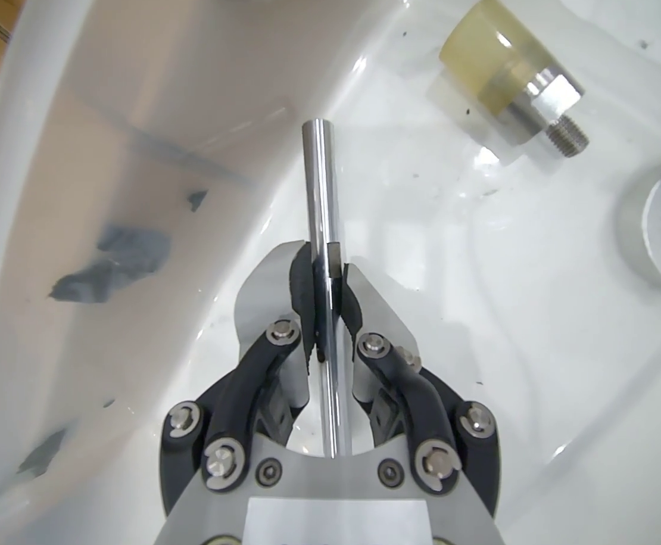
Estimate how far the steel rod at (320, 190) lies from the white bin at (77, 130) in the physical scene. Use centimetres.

8.1

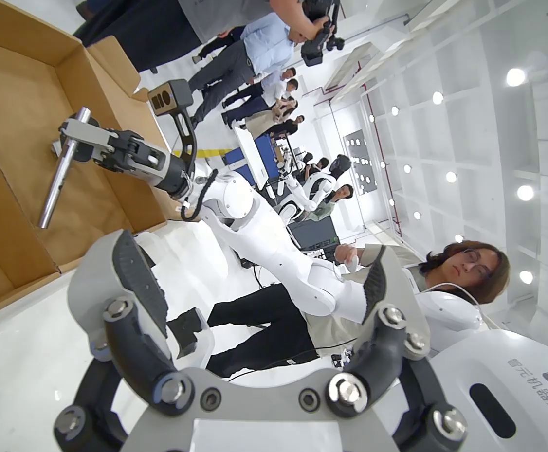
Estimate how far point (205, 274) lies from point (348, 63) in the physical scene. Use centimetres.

695.1

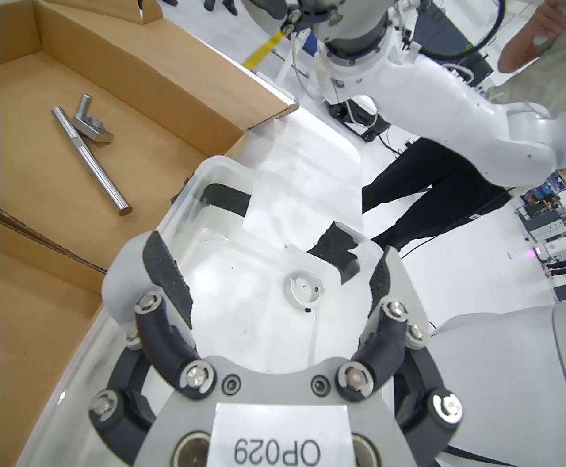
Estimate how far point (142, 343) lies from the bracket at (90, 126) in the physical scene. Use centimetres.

26.2

